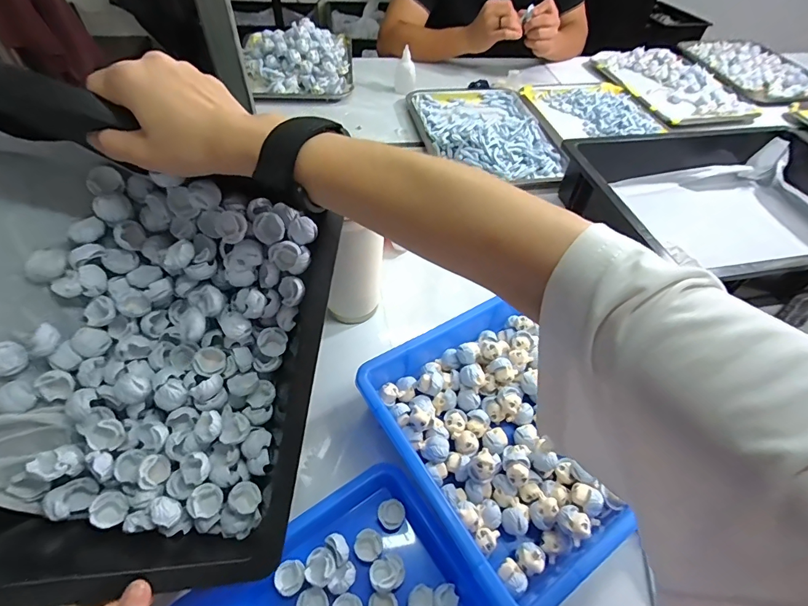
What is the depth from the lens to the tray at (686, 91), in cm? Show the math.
Edge pixels: (591, 60), (760, 114)
True size across the line of sight ≈ 41.7 cm
Size in the image = √((760 - 591)² + (114 - 60)²) = 177 px
Focal length ≈ 410 px
Depth = focal length · true size / size in the image = 410 · 41.7 / 177 = 96.6 cm
